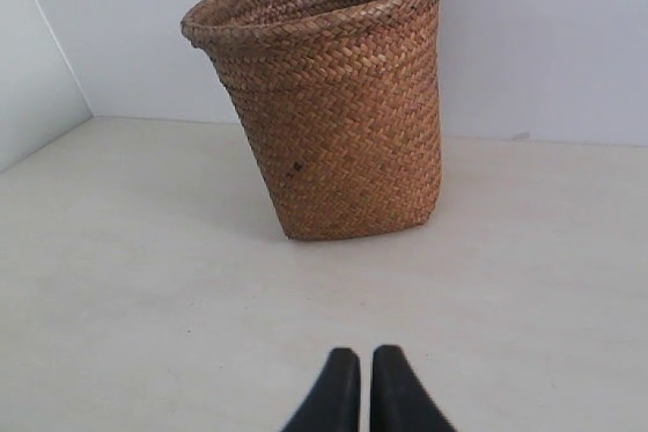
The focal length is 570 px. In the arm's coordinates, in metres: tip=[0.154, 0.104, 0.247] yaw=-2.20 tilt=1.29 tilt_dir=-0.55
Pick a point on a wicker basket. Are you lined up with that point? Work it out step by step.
Wicker basket: at (330, 112)
Where the gripper would land, going straight down: below the image
Offset right in the image: about -0.059 m
Offset up in the image: about 0.391 m
Image right, in the arm's axes = (cos(yaw), sin(yaw)) = (cos(-2.20), sin(-2.20)) = (-0.589, -0.808)
Image up, in the arm's axes = (-sin(yaw), cos(yaw)) = (0.808, -0.589)
Move = offset right * image right + offset up * image up = -0.059 * (-0.589, -0.808) + 0.391 * (0.808, -0.589) = (0.351, -0.183) m
Goal = tip + move = (0.154, 0.104) + (0.351, -0.183) = (0.505, -0.079) m
Length of the move = sqrt(0.351^2 + (-0.183)^2) = 0.396 m
Lined up (within 0.02 m)? 0.396 >= 0.02, so no
